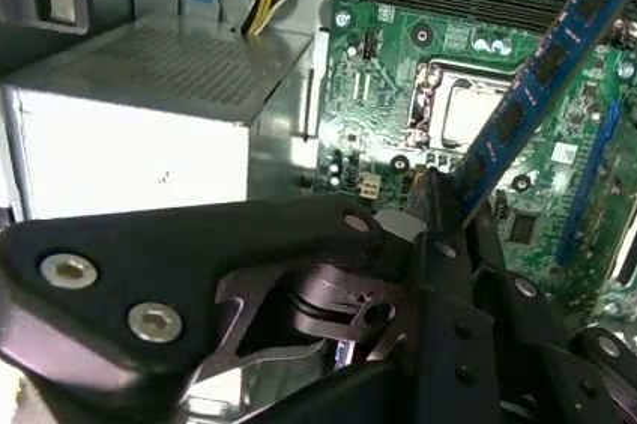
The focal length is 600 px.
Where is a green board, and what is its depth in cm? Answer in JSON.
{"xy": [377, 77], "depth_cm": 33.1}
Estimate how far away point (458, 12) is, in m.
0.31
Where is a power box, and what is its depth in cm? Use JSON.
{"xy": [137, 104], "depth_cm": 20.0}
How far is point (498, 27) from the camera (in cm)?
31.6
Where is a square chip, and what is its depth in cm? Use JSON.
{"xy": [452, 115], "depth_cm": 33.4}
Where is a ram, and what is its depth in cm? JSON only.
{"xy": [567, 44], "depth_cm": 14.0}
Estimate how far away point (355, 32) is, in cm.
31.9
